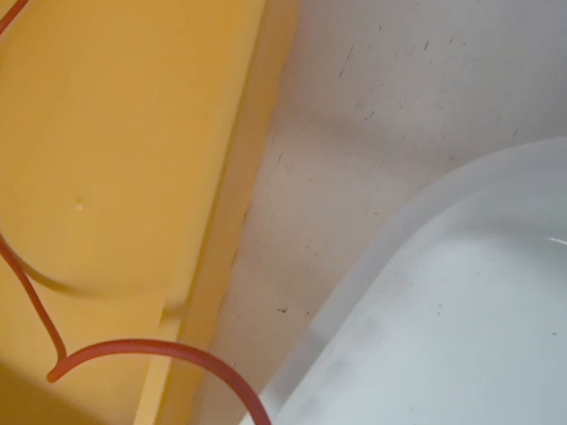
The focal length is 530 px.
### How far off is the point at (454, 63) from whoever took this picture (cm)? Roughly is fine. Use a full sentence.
By my estimate, the point at (454, 63) is 18 centimetres from the camera.

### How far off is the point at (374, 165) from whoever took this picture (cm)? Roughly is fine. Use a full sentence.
By my estimate, the point at (374, 165) is 18 centimetres from the camera.

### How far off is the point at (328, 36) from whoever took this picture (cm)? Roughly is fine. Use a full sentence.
By my estimate, the point at (328, 36) is 19 centimetres from the camera.

